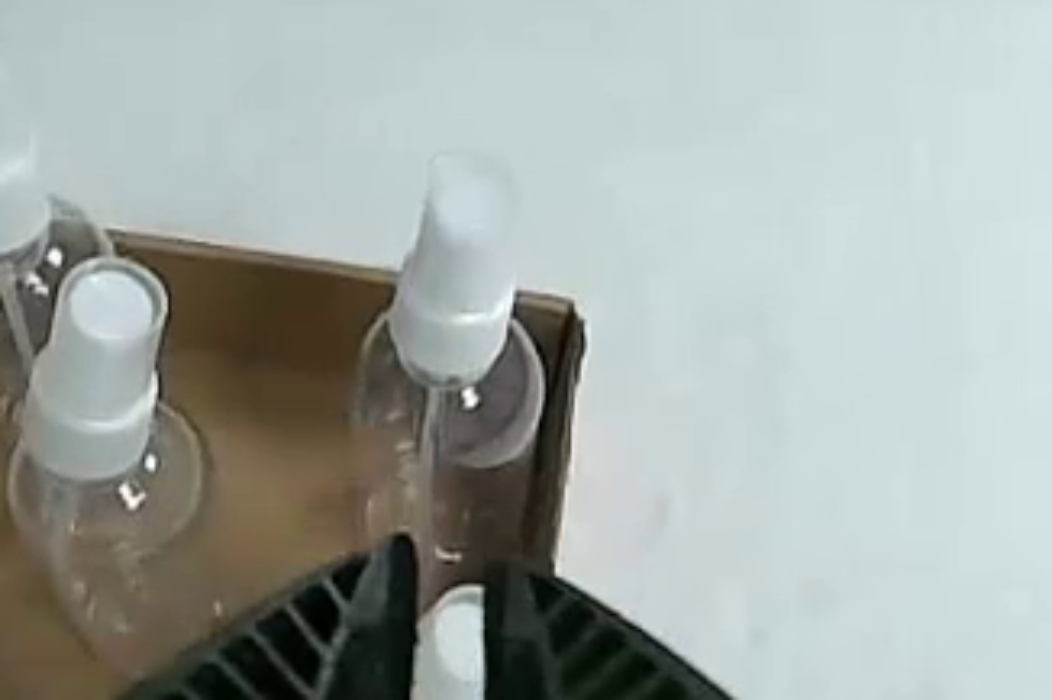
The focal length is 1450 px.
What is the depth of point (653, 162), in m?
0.452
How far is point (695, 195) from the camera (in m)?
0.447
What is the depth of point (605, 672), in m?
0.114
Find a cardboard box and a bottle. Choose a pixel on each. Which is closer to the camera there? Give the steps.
Cardboard box: pixel (263, 337), depth ≈ 39.5 cm
Bottle: pixel (111, 466), depth ≈ 27.0 cm
Comparison: 27.0 < 39.5
Closer to the camera: bottle
